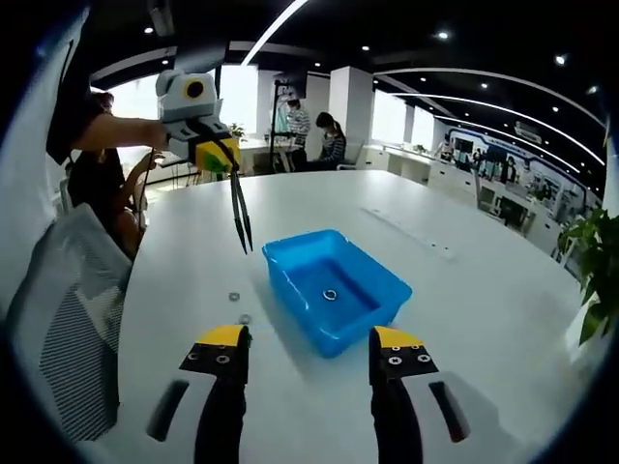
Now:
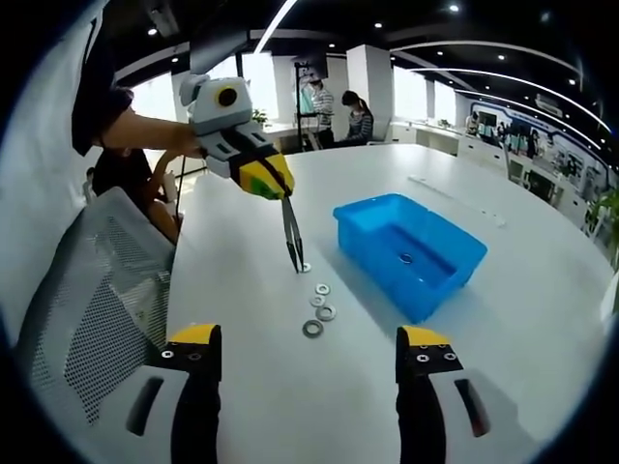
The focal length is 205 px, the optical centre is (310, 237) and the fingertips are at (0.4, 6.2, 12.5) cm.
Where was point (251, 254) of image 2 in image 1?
[197, 277]
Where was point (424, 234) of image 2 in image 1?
[353, 271]
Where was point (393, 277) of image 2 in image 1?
[304, 315]
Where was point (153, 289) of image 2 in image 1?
[110, 303]
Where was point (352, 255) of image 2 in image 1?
[276, 289]
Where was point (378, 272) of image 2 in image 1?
[295, 308]
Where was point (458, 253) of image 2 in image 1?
[384, 293]
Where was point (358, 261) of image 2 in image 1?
[280, 295]
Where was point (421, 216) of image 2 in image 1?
[352, 253]
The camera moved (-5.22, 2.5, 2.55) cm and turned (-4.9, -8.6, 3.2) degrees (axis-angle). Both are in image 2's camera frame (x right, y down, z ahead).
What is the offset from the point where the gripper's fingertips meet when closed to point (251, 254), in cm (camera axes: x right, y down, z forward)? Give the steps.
Match in image 1: (197, 277)
Lens distortion: too large to triangulate
Depth ≈ 28.0 cm
Right of the camera ≈ -8.2 cm
Down from the camera ≈ 2.5 cm
Offset = (right, down, depth) − fingertips = (-8.2, 2.5, 28.0) − (0.4, 6.2, 12.5) = (-8.6, -3.7, 15.5) cm
Between the fingers? no
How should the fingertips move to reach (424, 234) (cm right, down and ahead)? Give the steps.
Match in image 1: (353, 271)
Lens distortion: too large to triangulate
Depth ≈ 26.0 cm
Right of the camera ≈ 16.2 cm
Down from the camera ≈ -0.4 cm
Offset = (right, down, depth) − fingertips = (16.2, -0.4, 26.0) − (0.4, 6.2, 12.5) = (15.8, -6.6, 13.5) cm
Between the fingers? no
